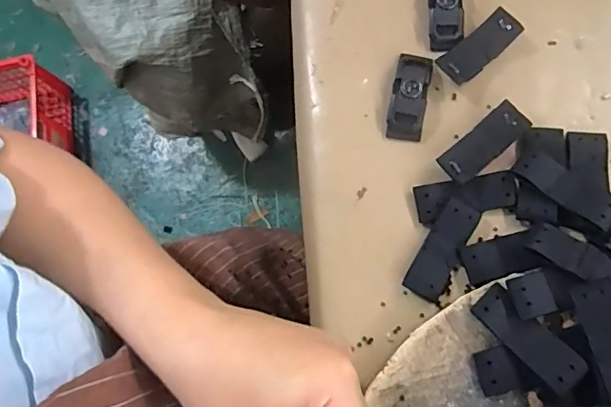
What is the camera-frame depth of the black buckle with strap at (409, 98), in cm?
36.1
